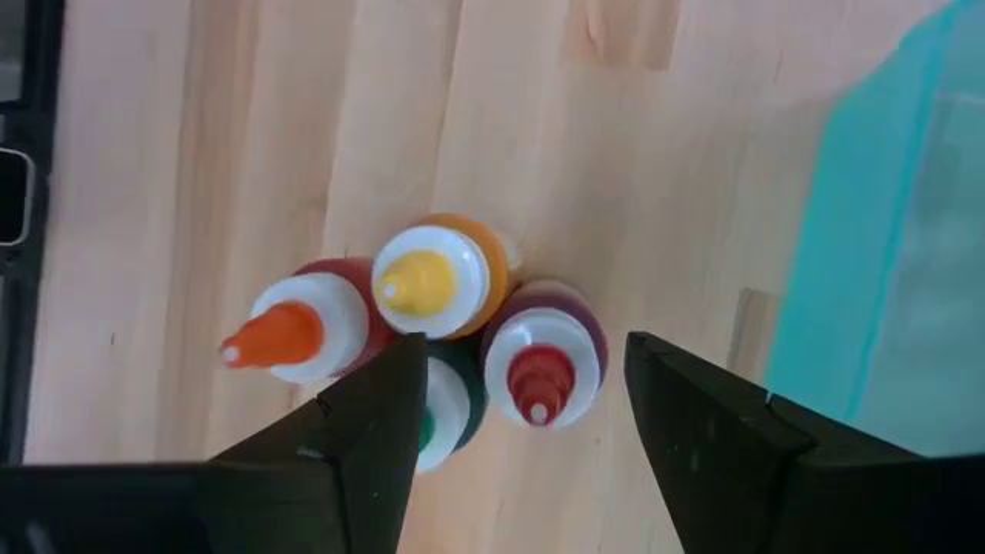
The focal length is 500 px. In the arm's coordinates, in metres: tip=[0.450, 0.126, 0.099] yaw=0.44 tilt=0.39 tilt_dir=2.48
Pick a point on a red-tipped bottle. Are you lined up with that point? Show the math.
Red-tipped bottle: at (542, 357)
Where the gripper would land: (538, 357)
Gap right in the picture ≈ 0.001 m
Gap up in the picture ≈ 0.000 m
Picture right, in the arm's axes = (cos(yaw), sin(yaw)) = (cos(0.44), sin(0.44)) = (0.905, 0.426)
Picture up, in the arm's axes = (-sin(yaw), cos(yaw)) = (-0.426, 0.905)
Move = gap right · picture right + gap up · picture up = 0.001 · (0.905, 0.426) + 0.000 · (-0.426, 0.905) = (0.001, 0.000) m
Goal = tip + move = (0.450, 0.126) + (0.001, 0.000) = (0.451, 0.126) m
Distance to move = √(0.001² + 0.000²) = 0.001 m
Lined up (within 0.02 m)? 0.001 < 0.02, so yes
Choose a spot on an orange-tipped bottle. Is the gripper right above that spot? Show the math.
Orange-tipped bottle: at (293, 333)
Where the gripper would land: (538, 357)
Gap right in the picture ≈ -0.056 m
Gap up in the picture ≈ 0.004 m
Picture right, in the arm's axes = (cos(yaw), sin(yaw)) = (cos(0.44), sin(0.44)) = (0.905, 0.426)
Picture up, in the arm's axes = (-sin(yaw), cos(yaw)) = (-0.426, 0.905)
Move = gap right · picture right + gap up · picture up = -0.056 · (0.905, 0.426) + 0.004 · (-0.426, 0.905) = (-0.052, -0.020) m
Goal = tip + move = (0.450, 0.126) + (-0.052, -0.020) = (0.398, 0.106) m
Distance to move = √((-0.052)² + (-0.020)²) = 0.056 m
Lined up (within 0.02 m)? 0.056 ≥ 0.02, so no
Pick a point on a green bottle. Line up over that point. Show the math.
Green bottle: at (444, 408)
Where the gripper would land: (538, 357)
Gap right in the picture ≈ -0.023 m
Gap up in the picture ≈ -0.014 m
Picture right, in the arm's axes = (cos(yaw), sin(yaw)) = (cos(0.44), sin(0.44)) = (0.905, 0.426)
Picture up, in the arm's axes = (-sin(yaw), cos(yaw)) = (-0.426, 0.905)
Move = gap right · picture right + gap up · picture up = -0.023 · (0.905, 0.426) + (-0.014) · (-0.426, 0.905) = (-0.015, -0.022) m
Goal = tip + move = (0.450, 0.126) + (-0.015, -0.022) = (0.435, 0.104) m
Distance to move = √((-0.015)² + (-0.022)²) = 0.027 m
Lined up before the move (within 0.02 m)? 0.027 ≥ 0.02, so no
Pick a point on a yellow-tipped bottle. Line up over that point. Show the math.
Yellow-tipped bottle: at (433, 277)
Where the gripper would land: (538, 357)
Gap right in the picture ≈ -0.024 m
Gap up in the picture ≈ 0.018 m
Picture right, in the arm's axes = (cos(yaw), sin(yaw)) = (cos(0.44), sin(0.44)) = (0.905, 0.426)
Picture up, in the arm's axes = (-sin(yaw), cos(yaw)) = (-0.426, 0.905)
Move = gap right · picture right + gap up · picture up = -0.024 · (0.905, 0.426) + 0.018 · (-0.426, 0.905) = (-0.029, 0.006) m
Goal = tip + move = (0.450, 0.126) + (-0.029, 0.006) = (0.421, 0.132) m
Distance to move = √((-0.029)² + 0.006²) = 0.030 m
Lined up before the move (within 0.02 m)? 0.030 ≥ 0.02, so no
